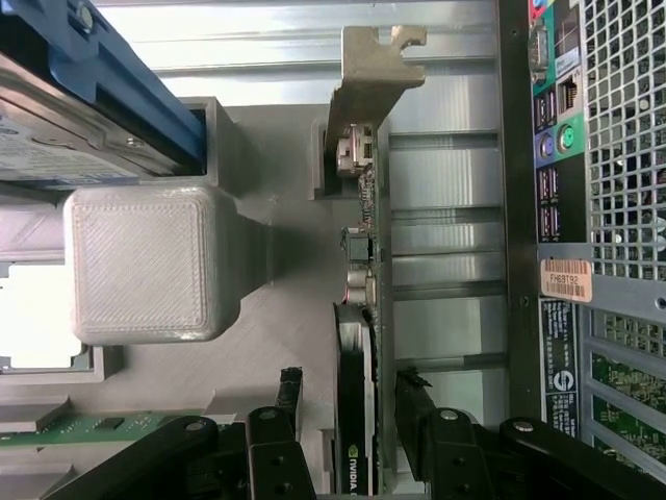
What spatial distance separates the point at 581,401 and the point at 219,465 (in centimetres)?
19.1

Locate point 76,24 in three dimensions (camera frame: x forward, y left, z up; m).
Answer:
(0.084, 0.053, 0.047)

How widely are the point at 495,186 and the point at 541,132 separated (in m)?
0.035

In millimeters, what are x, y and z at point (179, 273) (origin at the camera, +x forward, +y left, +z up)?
(71, 26, -3)

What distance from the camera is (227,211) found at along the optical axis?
8.0 cm

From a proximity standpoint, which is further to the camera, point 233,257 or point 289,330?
point 289,330

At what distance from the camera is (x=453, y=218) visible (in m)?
0.219

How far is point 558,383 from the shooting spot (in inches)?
8.08

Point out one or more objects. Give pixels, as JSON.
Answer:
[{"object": "gpu", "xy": [365, 199]}]

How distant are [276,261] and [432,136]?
0.106 m

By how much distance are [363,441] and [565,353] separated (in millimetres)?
126

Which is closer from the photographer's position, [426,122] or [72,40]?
[72,40]

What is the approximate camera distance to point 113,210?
0.071m

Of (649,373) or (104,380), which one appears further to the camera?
(104,380)

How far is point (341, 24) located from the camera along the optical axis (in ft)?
0.710

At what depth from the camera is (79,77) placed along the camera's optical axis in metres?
0.087

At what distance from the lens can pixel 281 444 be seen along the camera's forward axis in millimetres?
88

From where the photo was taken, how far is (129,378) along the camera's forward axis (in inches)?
8.28
